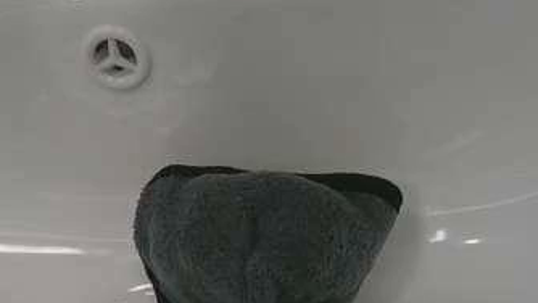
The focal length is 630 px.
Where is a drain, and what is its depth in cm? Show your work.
Position in the image: (118, 58)
Endpoints: (90, 33), (139, 82)
Apparent span = √((139 - 90)² + (82 - 33)²) = 69 px
Actual span ≈ 2.7 cm
Distance = focal length × actual span / apparent span = 630 × 2.7 / 69 = 24.7 cm
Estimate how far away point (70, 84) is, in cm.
26.2
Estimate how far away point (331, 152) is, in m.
0.26
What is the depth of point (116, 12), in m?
0.24
